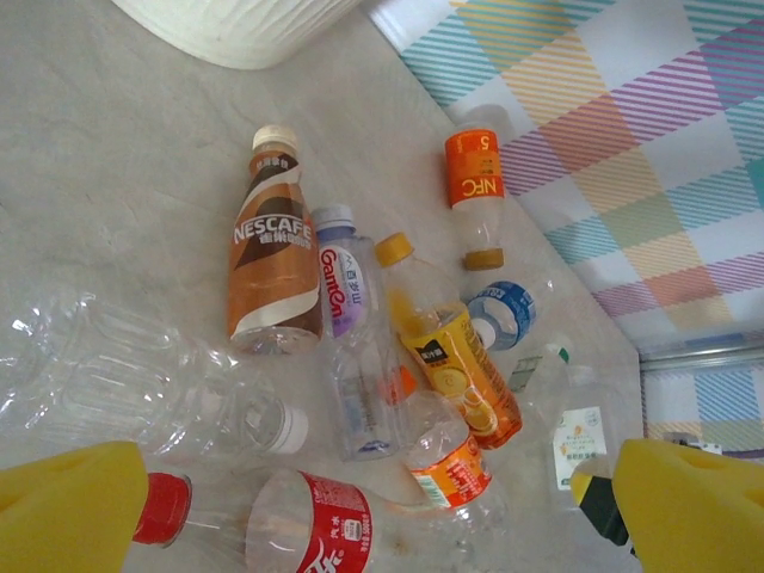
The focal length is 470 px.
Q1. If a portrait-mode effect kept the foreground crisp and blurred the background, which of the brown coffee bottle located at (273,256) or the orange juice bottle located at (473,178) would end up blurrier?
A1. the orange juice bottle

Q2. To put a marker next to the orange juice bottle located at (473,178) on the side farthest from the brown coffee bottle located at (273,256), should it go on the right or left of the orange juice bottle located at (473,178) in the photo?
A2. right

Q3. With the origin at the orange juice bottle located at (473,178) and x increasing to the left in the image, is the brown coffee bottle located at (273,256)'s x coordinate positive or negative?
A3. positive

